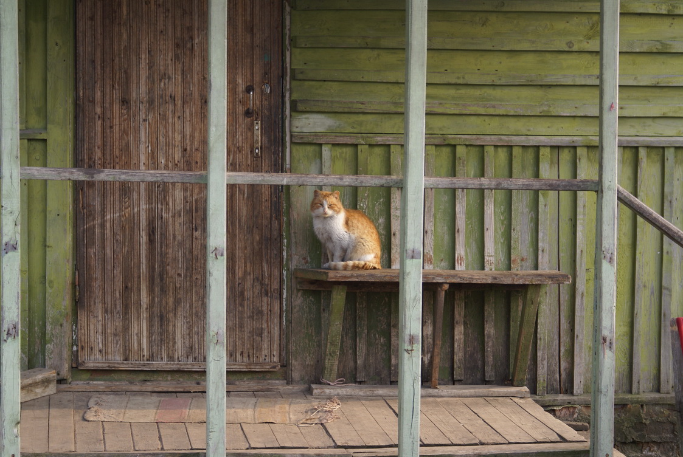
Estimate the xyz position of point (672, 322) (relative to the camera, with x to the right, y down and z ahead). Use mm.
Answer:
(1952, 553, 4031)

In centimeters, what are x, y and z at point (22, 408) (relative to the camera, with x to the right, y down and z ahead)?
(-216, 122, 463)

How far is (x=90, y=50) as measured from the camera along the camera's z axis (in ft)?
16.8

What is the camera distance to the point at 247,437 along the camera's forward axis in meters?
4.15

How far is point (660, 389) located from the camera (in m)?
5.59

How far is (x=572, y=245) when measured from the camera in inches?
216

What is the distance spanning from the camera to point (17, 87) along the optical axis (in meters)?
3.47

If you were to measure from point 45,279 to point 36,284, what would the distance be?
0.07m

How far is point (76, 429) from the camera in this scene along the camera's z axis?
4.23 metres

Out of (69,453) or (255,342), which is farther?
(255,342)

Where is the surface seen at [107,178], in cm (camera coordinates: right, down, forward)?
(-121, -26, 354)

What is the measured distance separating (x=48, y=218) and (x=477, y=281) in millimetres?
3188

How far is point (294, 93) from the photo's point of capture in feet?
17.1

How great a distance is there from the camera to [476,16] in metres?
5.30

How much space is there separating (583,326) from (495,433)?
159cm

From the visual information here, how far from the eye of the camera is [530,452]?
158 inches

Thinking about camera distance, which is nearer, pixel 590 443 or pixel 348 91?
pixel 590 443

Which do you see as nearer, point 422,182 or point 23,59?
point 422,182

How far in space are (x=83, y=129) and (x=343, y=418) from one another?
286 cm

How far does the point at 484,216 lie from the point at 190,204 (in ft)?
7.53

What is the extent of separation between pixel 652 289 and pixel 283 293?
2.97 m
